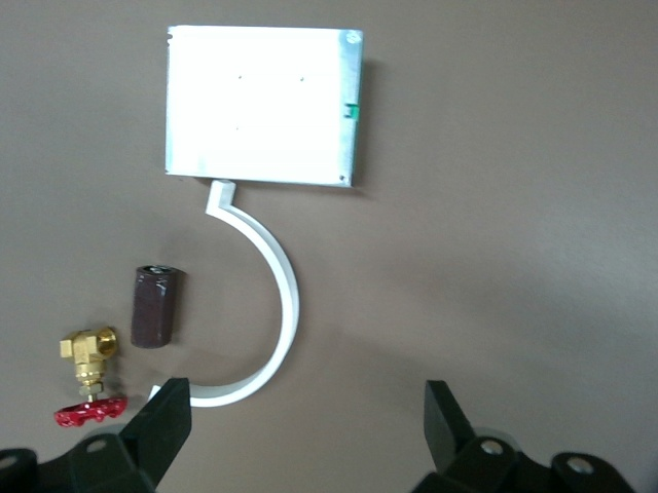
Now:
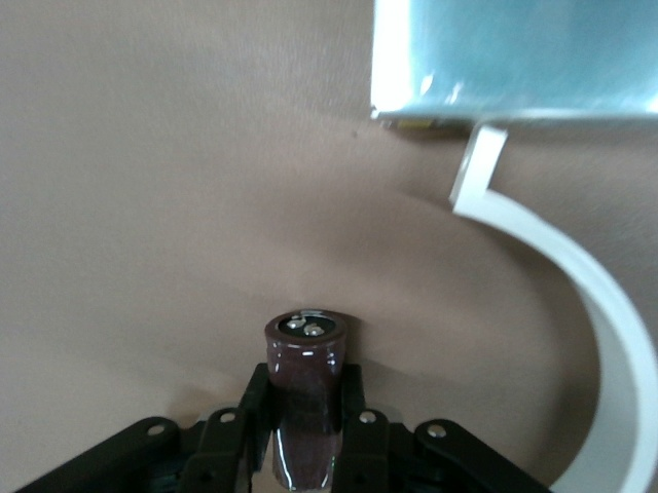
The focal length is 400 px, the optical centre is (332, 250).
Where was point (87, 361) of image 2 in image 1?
[44, 292]
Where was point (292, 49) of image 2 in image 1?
[154, 141]
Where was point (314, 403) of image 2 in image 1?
[151, 300]
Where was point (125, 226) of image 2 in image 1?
[72, 218]
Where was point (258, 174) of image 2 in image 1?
[138, 195]
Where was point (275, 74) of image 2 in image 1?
[146, 151]
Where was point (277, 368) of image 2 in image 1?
[137, 286]
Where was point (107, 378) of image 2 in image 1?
[54, 302]
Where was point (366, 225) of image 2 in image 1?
[186, 221]
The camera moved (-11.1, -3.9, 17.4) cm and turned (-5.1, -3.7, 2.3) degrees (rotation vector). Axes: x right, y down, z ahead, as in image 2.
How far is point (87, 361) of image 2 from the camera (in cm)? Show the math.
Same point in image 1: (44, 292)
Lens distortion: small
With the camera's turn undone = (44, 292) rotated by (5.1, 3.7, -2.3) degrees = (84, 266)
Parallax in y = 266 - 361 = -95 px
Pixels from centre = 266 - 250 = 16 px
Depth = (focal length * move down - pixels from centre * move ahead) / parallax = (400 * (-3.9) - 16 * 17.4) / (-95) = (-1560 - 278.4) / (-95) = -1838.4 / (-95) = 19.4 cm
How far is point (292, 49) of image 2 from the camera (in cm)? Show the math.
Same point in image 1: (154, 141)
Lens distortion: small
With the camera's turn undone = (154, 141) rotated by (5.1, 3.7, -2.3) degrees = (175, 112)
Parallax in x = 175 - 292 = -117 px
Pixels from centre = 175 - 332 = -157 px
Depth = (focal length * move right - pixels from centre * move ahead) / parallax = (400 * (-11.1) - (-157) * 17.4) / (-117) = (-4440 - (-2731.8)) / (-117) = -1708.2 / (-117) = 14.6 cm
